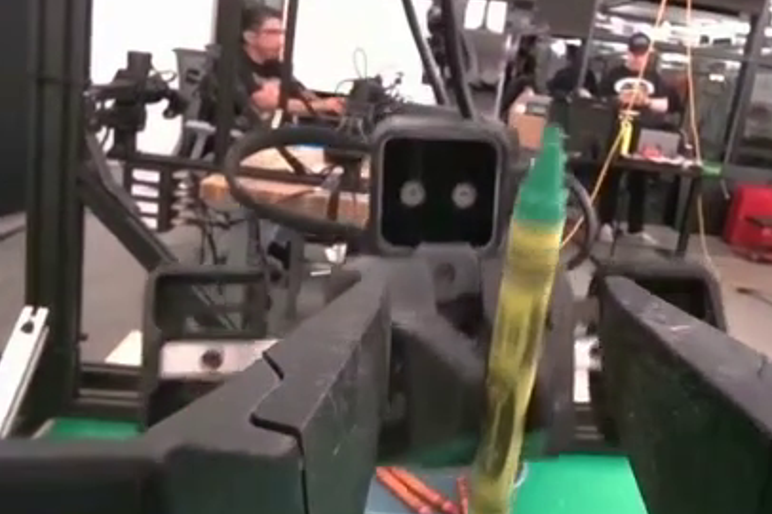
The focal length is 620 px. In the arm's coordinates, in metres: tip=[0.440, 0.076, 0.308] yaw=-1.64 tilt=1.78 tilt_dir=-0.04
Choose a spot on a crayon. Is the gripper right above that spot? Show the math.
Crayon: pixel (521, 307)
Spot straight below the gripper: (504, 336)
Error right in the image ≈ 0.001 m
Error up in the image ≈ -0.005 m, after correcting for the viewing angle (in raw pixels, the point is above the landing spot)
Image right, in the arm's axes = (cos(yaw), sin(yaw)) = (cos(-1.64), sin(-1.64)) = (-0.069, -0.998)
Image up, in the arm's axes = (-sin(yaw), cos(yaw)) = (0.998, -0.069)
Move = error right * image right + error up * image up = 0.001 * (-0.069, -0.998) + (-0.005) * (0.998, -0.069) = (-0.005, -0.001) m
New position = tip + move = (0.440, 0.076) + (-0.005, -0.001) = (0.435, 0.075) m
Length of the move = sqrt((-0.005)^2 + (-0.001)^2) = 0.005 m
Lined up (within 0.02 m)? 0.005 < 0.02, so yes
